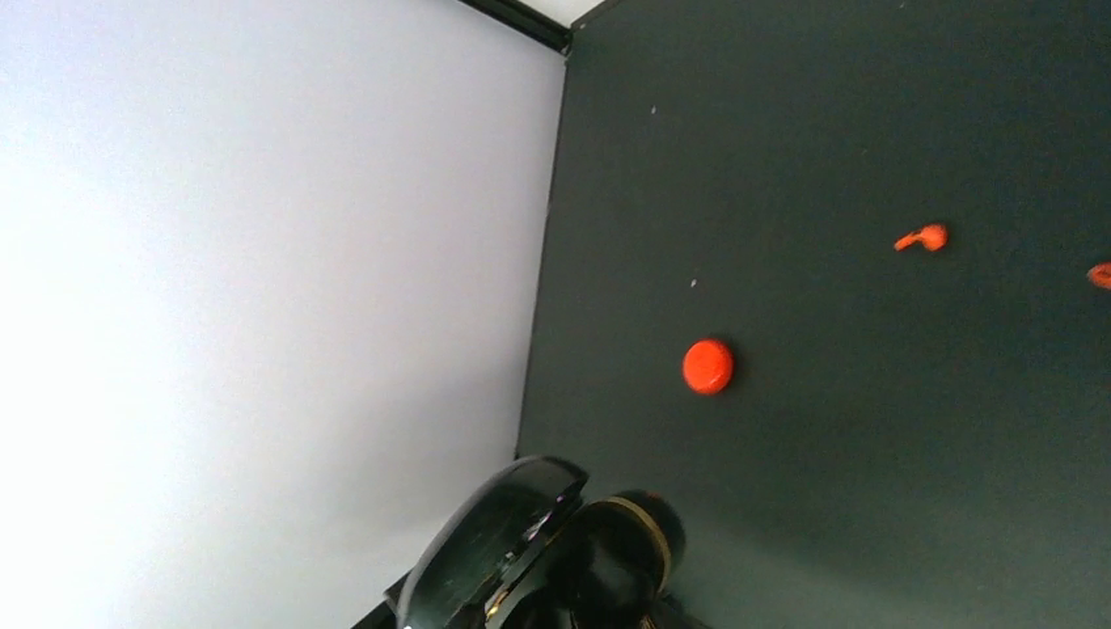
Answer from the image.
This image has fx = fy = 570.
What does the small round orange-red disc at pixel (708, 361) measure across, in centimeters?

approx. 4.7 centimeters

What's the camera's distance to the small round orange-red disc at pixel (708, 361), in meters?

approx. 0.512 meters

